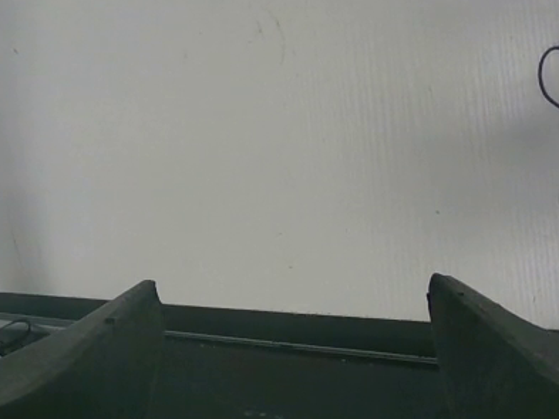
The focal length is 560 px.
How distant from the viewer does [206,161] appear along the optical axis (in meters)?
0.482

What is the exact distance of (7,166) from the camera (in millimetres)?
639

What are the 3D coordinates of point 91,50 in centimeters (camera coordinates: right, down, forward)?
(-17.5, -14.8, 52.5)

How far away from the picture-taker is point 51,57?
0.557 m

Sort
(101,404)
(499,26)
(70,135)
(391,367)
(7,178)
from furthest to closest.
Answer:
(7,178) → (70,135) → (391,367) → (499,26) → (101,404)

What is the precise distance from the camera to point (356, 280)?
431 millimetres

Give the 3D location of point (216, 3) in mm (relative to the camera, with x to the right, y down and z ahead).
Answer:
(-49, -163, 441)

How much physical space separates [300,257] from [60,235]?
0.999 feet

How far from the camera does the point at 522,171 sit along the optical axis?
34.8cm

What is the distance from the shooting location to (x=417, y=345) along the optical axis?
0.416 meters

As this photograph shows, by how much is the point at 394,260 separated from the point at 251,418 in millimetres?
222

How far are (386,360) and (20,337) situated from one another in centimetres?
46.9

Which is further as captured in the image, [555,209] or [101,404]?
[555,209]

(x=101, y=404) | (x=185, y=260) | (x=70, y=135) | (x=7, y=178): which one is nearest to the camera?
(x=101, y=404)

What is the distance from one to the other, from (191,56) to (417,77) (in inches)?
7.69

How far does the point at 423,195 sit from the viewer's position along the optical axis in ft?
1.268

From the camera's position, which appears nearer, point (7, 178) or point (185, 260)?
point (185, 260)

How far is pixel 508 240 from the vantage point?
0.362 m

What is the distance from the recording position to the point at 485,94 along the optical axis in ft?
1.147

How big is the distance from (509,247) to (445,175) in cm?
6.4

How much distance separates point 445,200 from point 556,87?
10.0cm

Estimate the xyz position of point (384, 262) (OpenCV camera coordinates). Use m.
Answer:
(0.079, 0.040, 0.414)

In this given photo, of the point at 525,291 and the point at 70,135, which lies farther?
the point at 70,135
